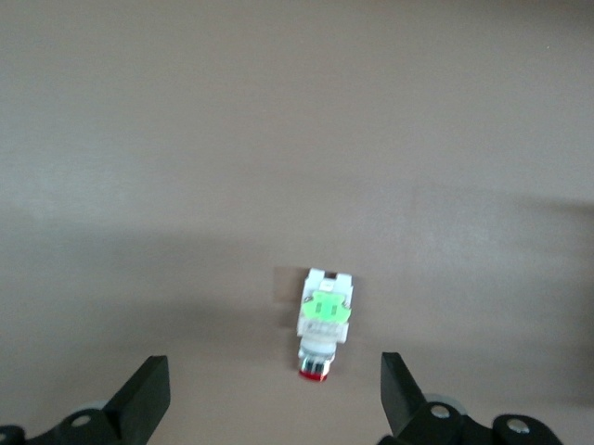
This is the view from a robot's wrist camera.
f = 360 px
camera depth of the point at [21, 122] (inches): 11.4
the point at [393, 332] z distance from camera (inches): 11.7
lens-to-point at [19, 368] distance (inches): 11.2
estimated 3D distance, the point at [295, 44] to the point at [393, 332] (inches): 10.0
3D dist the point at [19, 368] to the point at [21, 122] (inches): 7.8
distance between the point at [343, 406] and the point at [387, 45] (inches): 12.0
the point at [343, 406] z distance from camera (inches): 11.6
